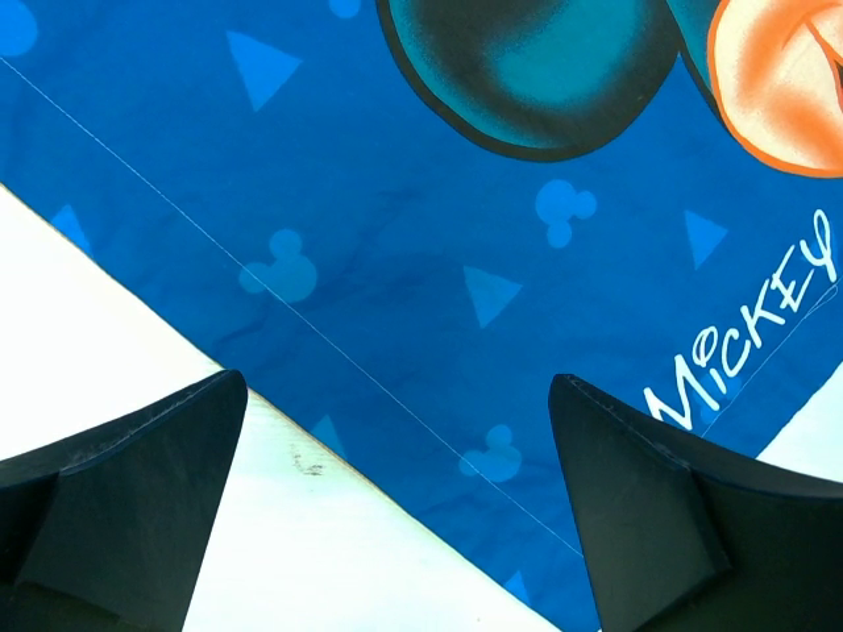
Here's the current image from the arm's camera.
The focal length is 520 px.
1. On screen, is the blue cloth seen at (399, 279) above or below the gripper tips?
In the photo, the blue cloth seen at (399, 279) is above the gripper tips.
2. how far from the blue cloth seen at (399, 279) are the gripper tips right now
Looks like 12.1 centimeters.
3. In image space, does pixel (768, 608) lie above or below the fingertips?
Pixel (768, 608) appears below the fingertips in the shot.
